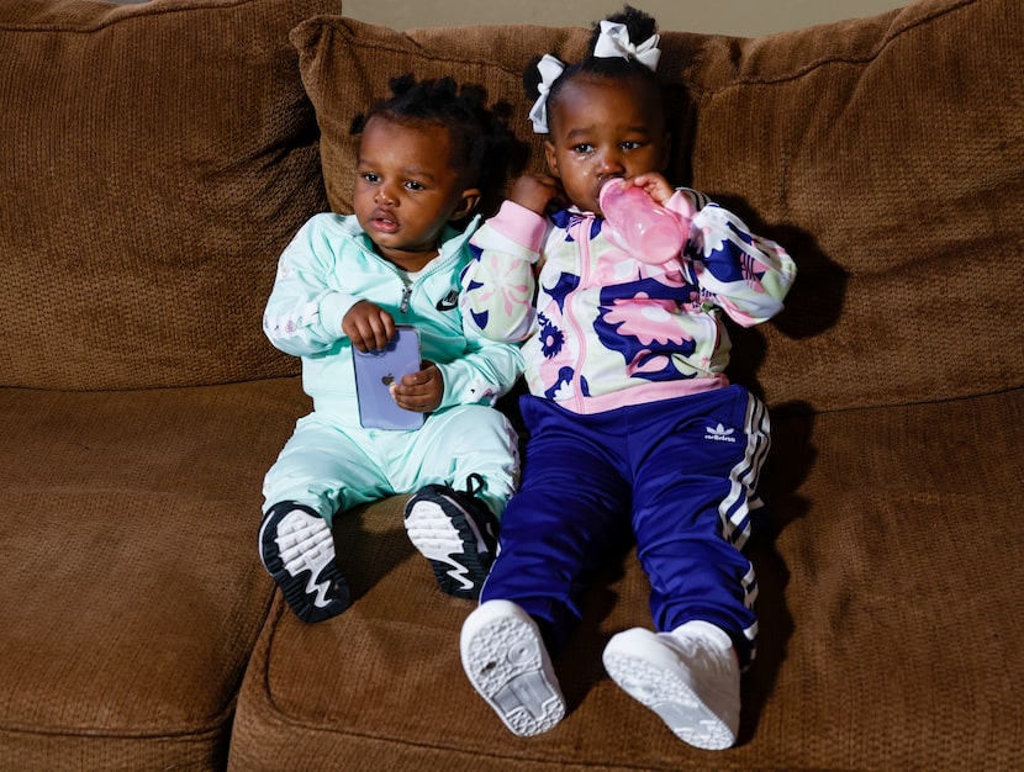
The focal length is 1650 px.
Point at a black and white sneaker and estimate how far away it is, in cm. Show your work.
Location: (454, 535)
Edges: (436, 485), (475, 598)
Apparent size = √((475 - 436)² + (598 - 485)²) = 120 px
Real size ≈ 12.4 cm
Distance from the camera = focal length × real size / apparent size = 1650 × 12.4 / 120 = 170.5 cm
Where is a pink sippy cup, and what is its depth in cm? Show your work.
Location: (640, 222)
Edges: (603, 185), (675, 257)
Apparent size = √((675 - 603)² + (257 - 185)²) = 102 px
Real size ≈ 11.2 cm
Distance from the camera = focal length × real size / apparent size = 1650 × 11.2 / 102 = 181.2 cm
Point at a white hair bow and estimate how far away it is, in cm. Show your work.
Location: (544, 89)
Edges: (536, 133), (552, 56)
Apparent size = √((552 - 536)² + (133 - 56)²) = 79 px
Real size ≈ 9.2 cm
Distance from the camera = focal length × real size / apparent size = 1650 × 9.2 / 79 = 192.2 cm
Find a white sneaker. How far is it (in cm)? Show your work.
Location: (681, 680)
Edges: (619, 633), (738, 723)
Apparent size = √((738 - 619)² + (723 - 633)²) = 149 px
Real size ≈ 13.7 cm
Distance from the camera = focal length × real size / apparent size = 1650 × 13.7 / 149 = 151.7 cm
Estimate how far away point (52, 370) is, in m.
2.091
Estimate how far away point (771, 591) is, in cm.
169.0
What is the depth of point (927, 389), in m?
1.956
